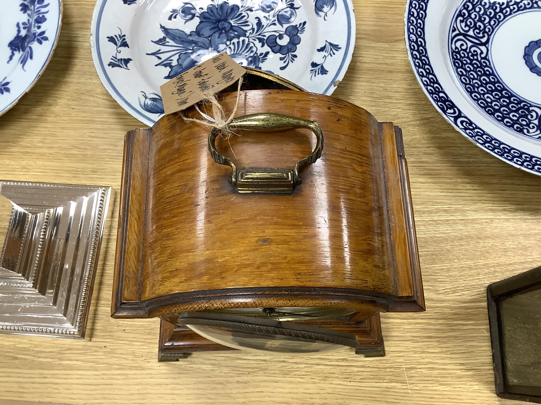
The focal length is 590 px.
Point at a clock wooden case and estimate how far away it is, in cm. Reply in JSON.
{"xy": [267, 229], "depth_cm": 38.1}
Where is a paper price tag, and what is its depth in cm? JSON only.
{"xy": [199, 82], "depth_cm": 42.1}
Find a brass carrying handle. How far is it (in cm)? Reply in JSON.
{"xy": [261, 174], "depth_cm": 37.9}
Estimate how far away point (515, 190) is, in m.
0.62
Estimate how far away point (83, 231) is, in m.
0.59
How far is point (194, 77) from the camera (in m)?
0.43
